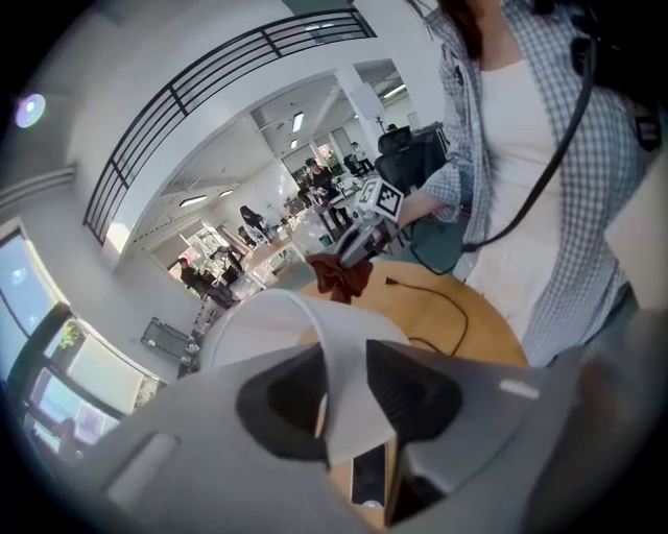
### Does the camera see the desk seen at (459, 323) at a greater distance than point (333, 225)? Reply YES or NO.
NO

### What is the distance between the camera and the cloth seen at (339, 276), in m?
Around 0.30 metres

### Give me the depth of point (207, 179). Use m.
Around 2.94 metres

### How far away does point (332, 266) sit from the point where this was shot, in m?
Around 0.30 metres

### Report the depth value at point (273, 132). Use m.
Around 2.87 metres

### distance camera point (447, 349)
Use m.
Around 0.31 metres

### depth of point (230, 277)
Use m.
Around 4.66 metres

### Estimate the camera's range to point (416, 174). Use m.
Around 1.28 metres

